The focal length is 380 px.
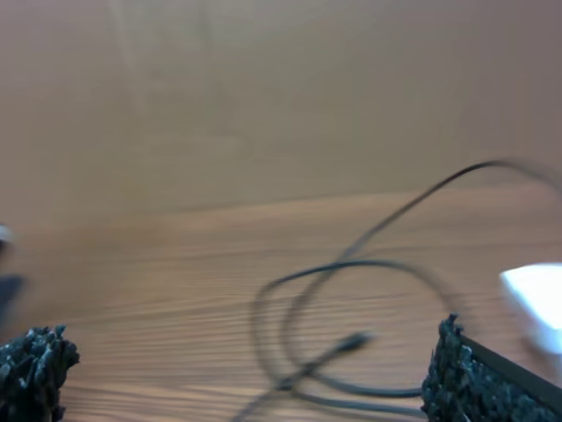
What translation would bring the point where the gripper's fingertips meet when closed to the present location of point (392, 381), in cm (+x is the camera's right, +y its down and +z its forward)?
(9.3, 9.7, 20.5)

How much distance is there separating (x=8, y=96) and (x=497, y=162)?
0.81 m

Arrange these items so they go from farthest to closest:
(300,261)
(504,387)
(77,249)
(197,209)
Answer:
1. (197,209)
2. (77,249)
3. (300,261)
4. (504,387)

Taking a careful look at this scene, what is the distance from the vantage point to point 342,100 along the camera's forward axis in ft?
1.86

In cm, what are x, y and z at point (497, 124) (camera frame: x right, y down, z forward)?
(30.2, -12.1, 55.5)

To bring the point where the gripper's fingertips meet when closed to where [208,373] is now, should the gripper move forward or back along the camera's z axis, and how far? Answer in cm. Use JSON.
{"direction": "forward", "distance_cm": 23.3}

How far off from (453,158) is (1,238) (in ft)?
1.89

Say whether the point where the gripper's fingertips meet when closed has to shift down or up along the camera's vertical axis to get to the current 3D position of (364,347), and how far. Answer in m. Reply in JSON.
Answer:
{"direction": "down", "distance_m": 0.083}

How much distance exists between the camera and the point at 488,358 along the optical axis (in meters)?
0.08

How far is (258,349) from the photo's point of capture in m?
0.35

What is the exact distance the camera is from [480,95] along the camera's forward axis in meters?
0.54

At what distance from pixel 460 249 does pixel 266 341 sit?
0.815 ft

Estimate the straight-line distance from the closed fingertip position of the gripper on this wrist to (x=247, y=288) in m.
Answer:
0.34

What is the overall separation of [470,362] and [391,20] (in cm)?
53.2

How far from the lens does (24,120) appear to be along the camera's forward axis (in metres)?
0.64

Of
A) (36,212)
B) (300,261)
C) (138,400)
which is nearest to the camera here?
(138,400)

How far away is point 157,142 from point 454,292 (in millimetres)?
493

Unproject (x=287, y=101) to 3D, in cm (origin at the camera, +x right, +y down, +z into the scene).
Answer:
(0.9, -16.6, 57.7)

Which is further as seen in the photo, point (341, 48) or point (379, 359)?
point (341, 48)

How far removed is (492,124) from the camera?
21.89 inches

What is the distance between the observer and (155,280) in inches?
18.65

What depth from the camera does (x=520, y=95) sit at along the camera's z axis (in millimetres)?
536

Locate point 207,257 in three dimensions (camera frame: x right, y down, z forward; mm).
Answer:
(-99, 62, 508)

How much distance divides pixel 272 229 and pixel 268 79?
224 millimetres

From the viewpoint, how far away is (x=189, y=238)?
56.6 cm

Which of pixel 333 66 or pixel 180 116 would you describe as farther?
pixel 180 116
